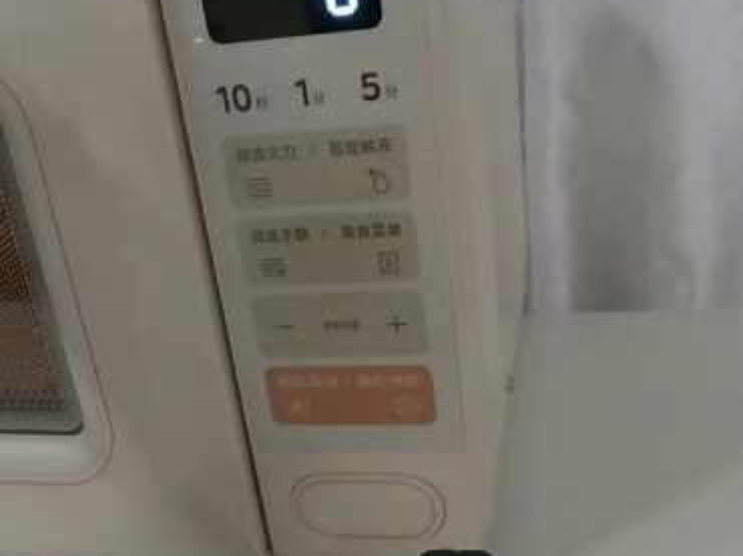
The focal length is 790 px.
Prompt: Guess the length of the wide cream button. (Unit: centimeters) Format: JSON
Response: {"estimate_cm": 5.7}

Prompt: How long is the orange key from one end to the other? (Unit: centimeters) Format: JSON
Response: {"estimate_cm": 5.8}

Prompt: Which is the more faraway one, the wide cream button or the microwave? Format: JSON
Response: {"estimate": "wide cream button"}

